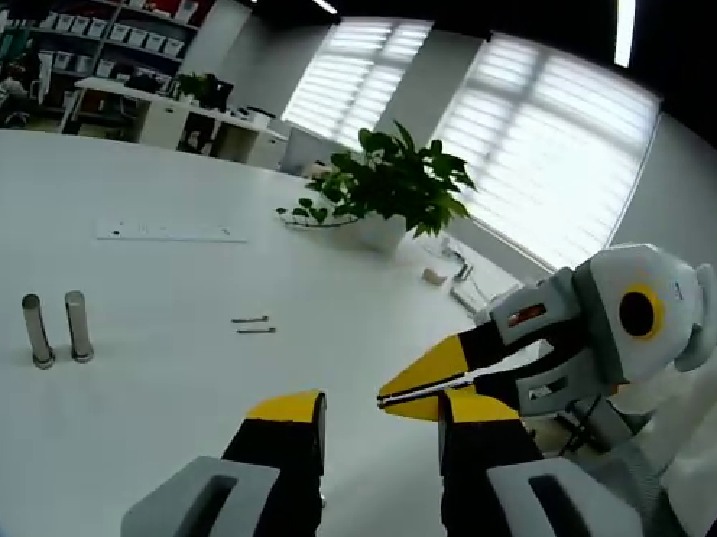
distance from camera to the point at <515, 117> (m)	2.12
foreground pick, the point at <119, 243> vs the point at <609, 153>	point at <119, 243>
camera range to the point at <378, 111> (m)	2.97
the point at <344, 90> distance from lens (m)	3.25
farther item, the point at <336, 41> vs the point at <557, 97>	point at <336, 41>
